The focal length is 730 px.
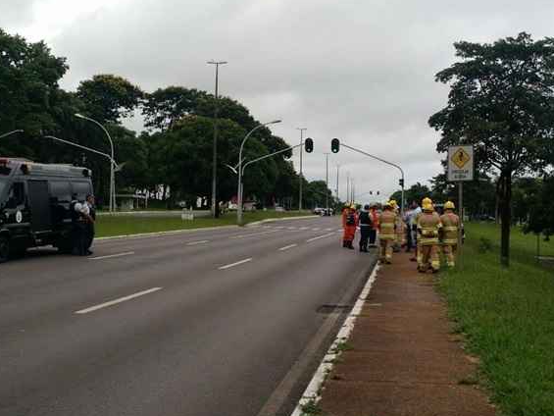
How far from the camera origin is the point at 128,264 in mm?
17606

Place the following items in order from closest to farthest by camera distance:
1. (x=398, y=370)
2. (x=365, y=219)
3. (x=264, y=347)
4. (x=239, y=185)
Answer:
(x=398, y=370), (x=264, y=347), (x=365, y=219), (x=239, y=185)

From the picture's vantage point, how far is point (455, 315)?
9.99 meters

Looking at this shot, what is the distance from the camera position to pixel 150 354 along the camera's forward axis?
7.43 metres

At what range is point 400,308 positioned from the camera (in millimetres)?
11117

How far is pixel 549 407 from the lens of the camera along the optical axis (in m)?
5.19

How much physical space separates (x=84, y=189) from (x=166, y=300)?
33.6 ft

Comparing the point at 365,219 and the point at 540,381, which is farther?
the point at 365,219

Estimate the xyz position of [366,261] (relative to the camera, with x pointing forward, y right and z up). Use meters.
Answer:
(20.85, 2.55, -1.53)

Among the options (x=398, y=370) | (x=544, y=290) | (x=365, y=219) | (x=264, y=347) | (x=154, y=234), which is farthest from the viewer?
(x=154, y=234)

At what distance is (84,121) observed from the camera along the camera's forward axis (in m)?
64.4

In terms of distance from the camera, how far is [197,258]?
2017cm

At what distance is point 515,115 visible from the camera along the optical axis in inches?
1451

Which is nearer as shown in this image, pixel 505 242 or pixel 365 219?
pixel 365 219

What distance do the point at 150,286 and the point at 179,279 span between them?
147 centimetres

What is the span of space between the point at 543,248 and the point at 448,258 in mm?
39415

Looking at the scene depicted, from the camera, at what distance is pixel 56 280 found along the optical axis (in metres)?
13.7

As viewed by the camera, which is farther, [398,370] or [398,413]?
[398,370]

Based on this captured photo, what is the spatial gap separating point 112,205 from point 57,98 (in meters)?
9.96

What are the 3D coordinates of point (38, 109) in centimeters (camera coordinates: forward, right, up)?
(5782, -1894, 783)

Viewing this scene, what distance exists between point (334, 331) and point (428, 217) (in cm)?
804

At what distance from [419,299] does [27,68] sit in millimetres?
52643

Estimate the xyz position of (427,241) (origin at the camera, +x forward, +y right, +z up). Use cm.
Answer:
(1674, 343, -78)
